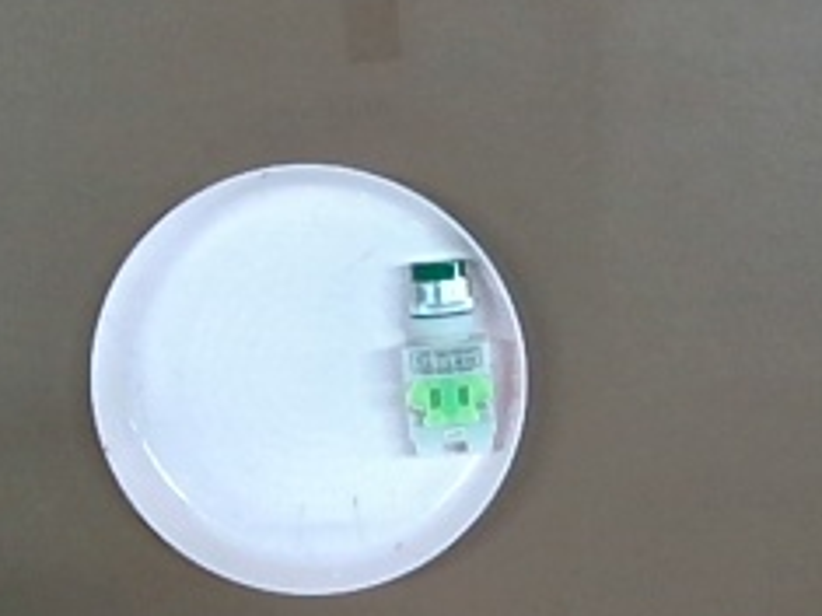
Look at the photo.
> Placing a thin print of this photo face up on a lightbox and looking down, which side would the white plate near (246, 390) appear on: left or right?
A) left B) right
A) left
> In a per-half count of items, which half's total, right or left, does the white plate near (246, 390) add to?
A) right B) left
B) left
